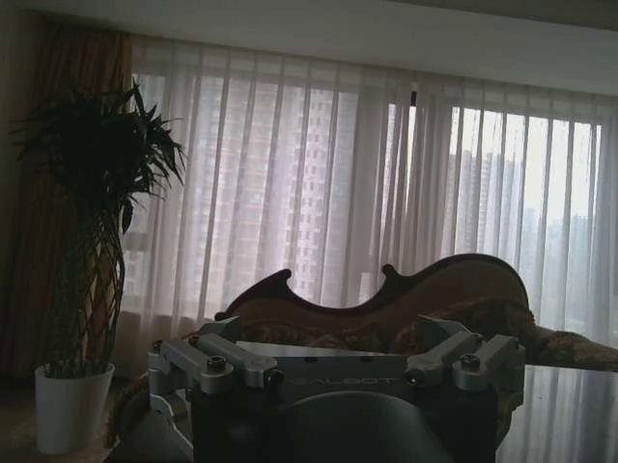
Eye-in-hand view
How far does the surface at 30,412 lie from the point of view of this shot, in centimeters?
202.3 centimeters.

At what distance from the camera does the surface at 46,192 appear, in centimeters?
235.6 centimeters.

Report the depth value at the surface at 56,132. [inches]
67.9 inches.

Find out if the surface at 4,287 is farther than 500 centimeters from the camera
No.

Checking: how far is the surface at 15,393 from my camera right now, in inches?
87.2 inches.

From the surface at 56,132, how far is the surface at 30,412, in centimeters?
149.3 centimeters.

